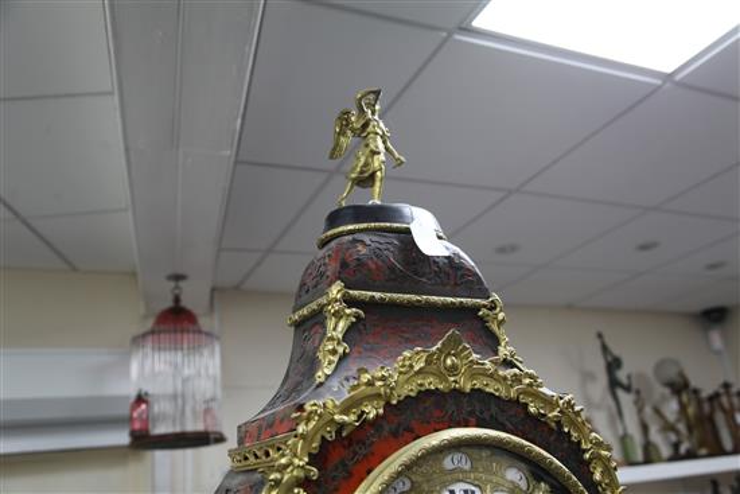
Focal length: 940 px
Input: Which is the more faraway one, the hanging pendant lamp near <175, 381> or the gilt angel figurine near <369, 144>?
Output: the hanging pendant lamp
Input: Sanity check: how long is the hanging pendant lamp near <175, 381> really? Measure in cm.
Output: 42 cm
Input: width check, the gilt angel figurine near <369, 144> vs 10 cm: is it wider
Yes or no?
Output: no
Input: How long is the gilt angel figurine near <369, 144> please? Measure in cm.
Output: 15 cm
